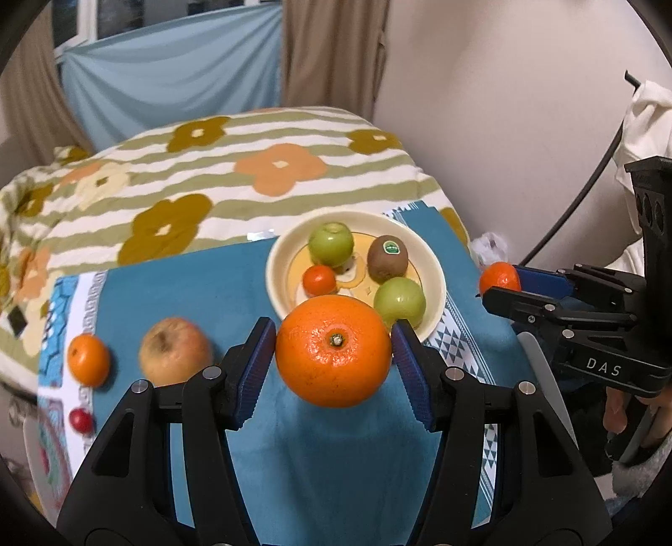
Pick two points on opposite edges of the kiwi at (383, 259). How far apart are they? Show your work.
Actual size ≈ 4.9 cm
Opposite edges: (367, 262), (408, 256)
Apparent size = sqrt((408 - 367)^2 + (262 - 256)^2) = 41 px
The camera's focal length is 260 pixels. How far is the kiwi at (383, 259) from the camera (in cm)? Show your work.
Distance from the camera = focal length * actual size / apparent size = 260 * 4.9 / 41 = 31.1 cm
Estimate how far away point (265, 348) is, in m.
0.101
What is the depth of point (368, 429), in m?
0.203
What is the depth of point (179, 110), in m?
1.086
